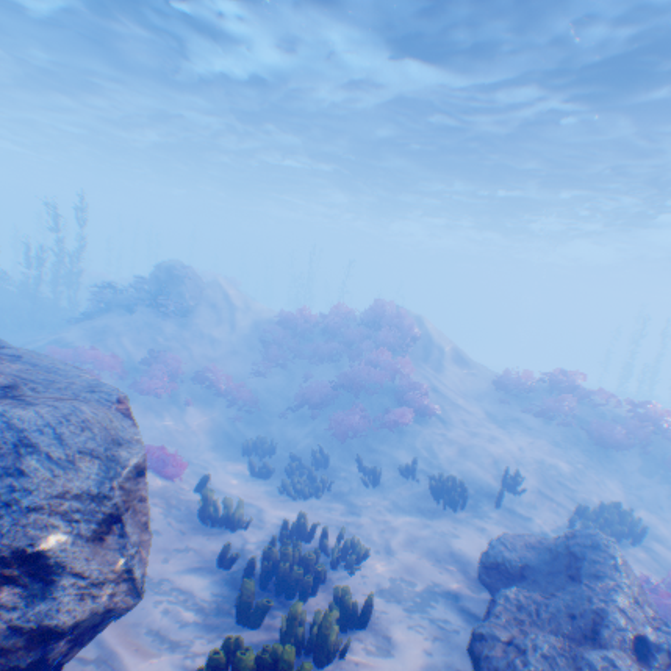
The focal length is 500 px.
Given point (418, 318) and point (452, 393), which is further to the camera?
point (418, 318)

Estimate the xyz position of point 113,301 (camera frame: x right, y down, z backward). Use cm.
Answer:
(-1004, -141, -2367)

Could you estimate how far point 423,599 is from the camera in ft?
26.5

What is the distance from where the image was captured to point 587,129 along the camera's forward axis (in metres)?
20.5

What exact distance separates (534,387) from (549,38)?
11496mm

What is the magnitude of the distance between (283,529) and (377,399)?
8.81 meters

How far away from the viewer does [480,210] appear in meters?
39.6

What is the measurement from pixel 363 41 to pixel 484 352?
184ft

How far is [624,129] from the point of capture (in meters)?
19.8

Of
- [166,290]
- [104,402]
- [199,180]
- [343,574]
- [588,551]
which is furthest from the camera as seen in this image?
[199,180]

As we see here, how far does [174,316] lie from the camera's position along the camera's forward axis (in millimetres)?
21787

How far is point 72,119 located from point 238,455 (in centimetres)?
3082

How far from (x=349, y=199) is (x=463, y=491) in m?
37.0

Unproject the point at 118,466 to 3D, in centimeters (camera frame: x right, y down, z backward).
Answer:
(-224, 139, -518)

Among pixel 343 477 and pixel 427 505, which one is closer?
pixel 427 505

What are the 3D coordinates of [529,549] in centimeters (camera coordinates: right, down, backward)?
(338, 374, -817)

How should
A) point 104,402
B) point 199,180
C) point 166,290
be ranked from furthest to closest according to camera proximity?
point 199,180 → point 166,290 → point 104,402

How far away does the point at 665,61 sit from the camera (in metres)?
14.8

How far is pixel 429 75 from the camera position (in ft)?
61.8

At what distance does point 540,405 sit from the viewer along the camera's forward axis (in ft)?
60.0

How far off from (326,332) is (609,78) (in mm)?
13449

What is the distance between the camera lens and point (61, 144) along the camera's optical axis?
4632cm

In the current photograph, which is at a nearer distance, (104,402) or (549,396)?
(104,402)
